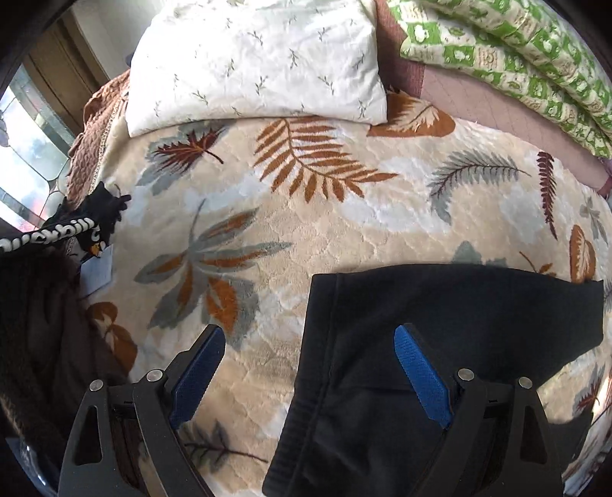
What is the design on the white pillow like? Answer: small scattered sprigs
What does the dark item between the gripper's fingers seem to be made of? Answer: soft knit fabric
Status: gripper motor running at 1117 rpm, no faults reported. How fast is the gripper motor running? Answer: The gripper motor is running at 1117 rpm.
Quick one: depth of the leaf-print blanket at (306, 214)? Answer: Roughly 249 mm.
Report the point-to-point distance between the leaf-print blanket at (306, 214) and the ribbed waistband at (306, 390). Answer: Just about 173 mm.
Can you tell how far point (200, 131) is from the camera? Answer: Point (200, 131) sits about 301 mm away.
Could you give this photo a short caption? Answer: A gripper reaches toward a black garment lying on a bed.
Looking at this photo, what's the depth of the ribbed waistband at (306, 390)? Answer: About 171 mm.
